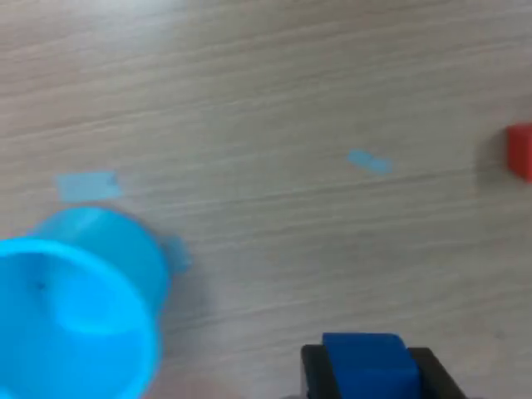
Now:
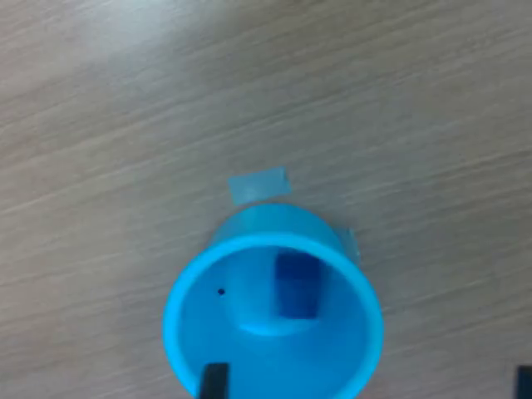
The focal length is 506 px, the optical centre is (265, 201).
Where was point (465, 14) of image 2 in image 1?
[289, 49]
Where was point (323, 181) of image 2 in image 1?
[150, 191]
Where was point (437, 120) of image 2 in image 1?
[260, 148]
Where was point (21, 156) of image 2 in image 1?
out of view
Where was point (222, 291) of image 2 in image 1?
[43, 284]
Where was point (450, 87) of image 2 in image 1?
[272, 118]
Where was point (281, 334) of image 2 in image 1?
[100, 331]
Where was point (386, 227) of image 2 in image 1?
[209, 241]
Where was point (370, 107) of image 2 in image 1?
[196, 126]
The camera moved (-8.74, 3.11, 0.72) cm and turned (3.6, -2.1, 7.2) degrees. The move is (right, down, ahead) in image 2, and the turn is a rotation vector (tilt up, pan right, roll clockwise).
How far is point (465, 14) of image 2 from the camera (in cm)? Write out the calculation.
Same point in image 1: (289, 49)
Lens distortion: small
Corrected for the turn = (289, 49) rotated by (-3.6, 2.1, -7.2) degrees = (290, 80)
Shift in x = 290 - 465 = -175 px
Pixels from centre = 290 - 265 = 25 px
Depth = (focal length * move right - pixels from centre * move ahead) / shift = (506 * (-8.74) - 25 * 0.72) / (-175) = (-4422.44 - 18) / (-175) = -4440.44 / (-175) = 25.4 cm
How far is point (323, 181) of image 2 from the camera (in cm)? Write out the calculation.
Same point in image 1: (150, 191)
Lens distortion: small
Corrected for the turn = (150, 191) rotated by (-3.6, 2.1, -7.2) degrees = (171, 236)
Shift in x = 171 - 323 = -152 px
Pixels from centre = 171 - 265 = -94 px
Depth = (focal length * move right - pixels from centre * move ahead) / shift = (506 * (-8.74) - (-94) * 0.72) / (-152) = (-4422.44 - (-67.68)) / (-152) = -4354.76 / (-152) = 28.6 cm
